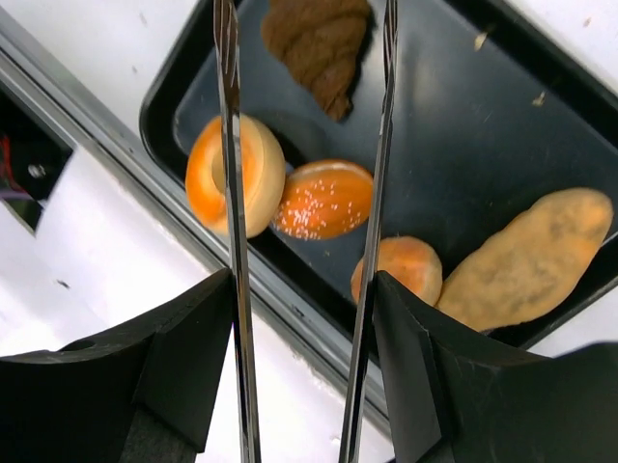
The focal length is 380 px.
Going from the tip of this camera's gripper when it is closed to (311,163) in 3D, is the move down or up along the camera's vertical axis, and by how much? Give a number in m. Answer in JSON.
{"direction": "up", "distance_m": 0.067}

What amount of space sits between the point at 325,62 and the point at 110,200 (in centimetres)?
24.2

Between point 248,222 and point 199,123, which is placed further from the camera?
point 199,123

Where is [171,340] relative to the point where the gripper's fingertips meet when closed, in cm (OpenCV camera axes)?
(-2.7, 0.6, -6.3)

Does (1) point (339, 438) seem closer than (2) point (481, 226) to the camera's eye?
No

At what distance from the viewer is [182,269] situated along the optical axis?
350mm

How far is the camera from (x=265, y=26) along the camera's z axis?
0.244m

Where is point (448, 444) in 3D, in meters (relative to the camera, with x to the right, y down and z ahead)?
(0.024, 0.040, 0.069)

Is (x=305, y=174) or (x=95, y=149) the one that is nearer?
(x=305, y=174)

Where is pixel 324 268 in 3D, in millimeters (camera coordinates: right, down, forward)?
(6, 33, 317)

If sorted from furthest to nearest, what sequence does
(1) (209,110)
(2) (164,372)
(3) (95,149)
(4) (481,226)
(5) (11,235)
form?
(5) (11,235) → (3) (95,149) → (1) (209,110) → (4) (481,226) → (2) (164,372)

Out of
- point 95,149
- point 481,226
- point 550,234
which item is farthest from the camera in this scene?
point 95,149

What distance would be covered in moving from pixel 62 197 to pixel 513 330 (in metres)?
0.422

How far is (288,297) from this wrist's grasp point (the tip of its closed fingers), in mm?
192

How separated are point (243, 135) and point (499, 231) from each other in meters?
0.193

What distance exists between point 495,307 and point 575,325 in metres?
0.081

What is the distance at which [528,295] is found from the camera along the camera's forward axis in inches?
9.54

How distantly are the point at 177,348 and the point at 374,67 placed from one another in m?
0.242

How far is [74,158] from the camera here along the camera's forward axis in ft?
1.157

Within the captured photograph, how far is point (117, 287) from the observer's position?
382mm

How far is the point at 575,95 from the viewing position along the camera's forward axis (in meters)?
0.234

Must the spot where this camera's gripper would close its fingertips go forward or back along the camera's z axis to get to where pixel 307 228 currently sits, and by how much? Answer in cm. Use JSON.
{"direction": "forward", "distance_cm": 11.7}

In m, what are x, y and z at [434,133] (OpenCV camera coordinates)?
(0.083, -0.068, 0.269)

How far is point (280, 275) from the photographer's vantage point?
30.8 centimetres

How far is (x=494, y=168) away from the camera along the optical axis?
264 millimetres

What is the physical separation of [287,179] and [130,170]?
0.170m

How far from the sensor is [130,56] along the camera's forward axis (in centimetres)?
31.9
